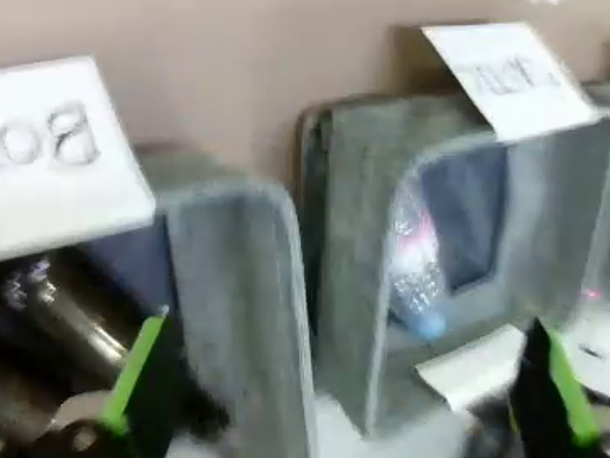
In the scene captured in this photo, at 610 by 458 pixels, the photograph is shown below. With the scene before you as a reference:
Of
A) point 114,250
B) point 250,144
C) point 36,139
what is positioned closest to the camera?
point 36,139

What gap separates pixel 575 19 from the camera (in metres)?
0.58

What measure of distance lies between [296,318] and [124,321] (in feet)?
0.31

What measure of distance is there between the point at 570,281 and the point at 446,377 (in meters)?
0.17

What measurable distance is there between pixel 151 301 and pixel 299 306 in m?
0.11

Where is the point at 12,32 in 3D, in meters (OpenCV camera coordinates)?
(-0.148, -0.097, 0.275)

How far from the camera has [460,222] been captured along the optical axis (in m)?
0.53

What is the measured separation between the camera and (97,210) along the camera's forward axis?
0.805 ft

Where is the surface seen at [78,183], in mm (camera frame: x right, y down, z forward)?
(-97, -19, 250)

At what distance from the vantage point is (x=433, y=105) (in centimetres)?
40.1

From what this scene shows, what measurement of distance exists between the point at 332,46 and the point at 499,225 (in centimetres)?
27.1

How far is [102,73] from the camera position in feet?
1.02

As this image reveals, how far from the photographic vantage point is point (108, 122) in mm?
275

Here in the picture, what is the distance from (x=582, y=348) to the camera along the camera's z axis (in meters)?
0.81

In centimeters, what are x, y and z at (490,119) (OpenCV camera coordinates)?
(11.9, -6.9, 37.5)

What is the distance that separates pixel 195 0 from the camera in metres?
0.33

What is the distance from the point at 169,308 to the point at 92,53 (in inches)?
6.44

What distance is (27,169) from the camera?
245 mm

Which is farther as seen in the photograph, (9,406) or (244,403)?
(244,403)

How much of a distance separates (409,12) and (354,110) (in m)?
0.10

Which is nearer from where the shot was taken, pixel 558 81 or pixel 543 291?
pixel 558 81

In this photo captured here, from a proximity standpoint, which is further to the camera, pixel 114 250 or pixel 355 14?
pixel 355 14

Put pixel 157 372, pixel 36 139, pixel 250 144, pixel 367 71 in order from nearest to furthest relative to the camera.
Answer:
pixel 157 372 < pixel 36 139 < pixel 250 144 < pixel 367 71
